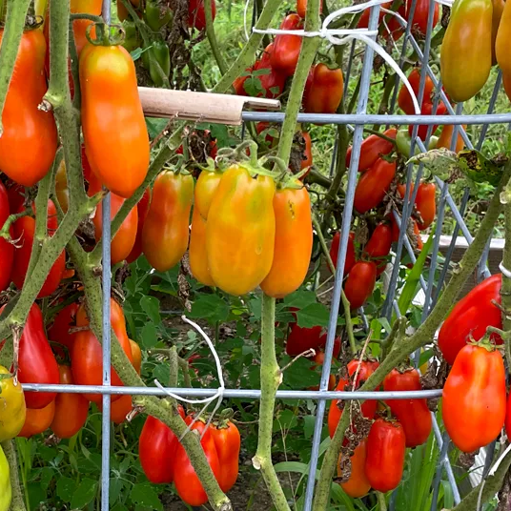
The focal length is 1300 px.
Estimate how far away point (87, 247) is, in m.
0.941
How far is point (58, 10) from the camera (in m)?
0.780
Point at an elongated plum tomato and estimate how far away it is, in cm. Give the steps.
Location: (26, 112)
Edge pixels: (24, 32), (26, 185)
Span in the image = √((26 − 24)² + (185 − 32)²) = 153 px
Actual span ≈ 9.6 cm
Distance from the camera = focal length × actual span / span in the image = 1300 × 9.6 / 153 = 81.6 cm
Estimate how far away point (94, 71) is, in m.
0.809
